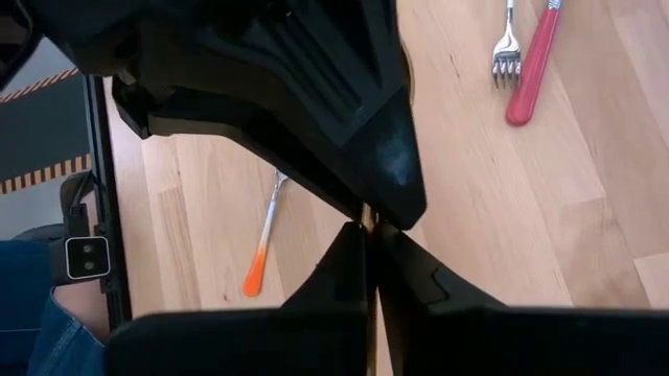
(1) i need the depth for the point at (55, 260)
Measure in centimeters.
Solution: 33.4 centimeters
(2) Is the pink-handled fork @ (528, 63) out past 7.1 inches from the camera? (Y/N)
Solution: Y
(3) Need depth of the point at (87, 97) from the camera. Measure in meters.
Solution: 0.417 meters
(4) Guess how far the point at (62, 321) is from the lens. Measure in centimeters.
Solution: 38.3 centimeters
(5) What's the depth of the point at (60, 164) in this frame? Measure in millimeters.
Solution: 426 millimeters
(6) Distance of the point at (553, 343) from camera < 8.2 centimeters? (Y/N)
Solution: Y
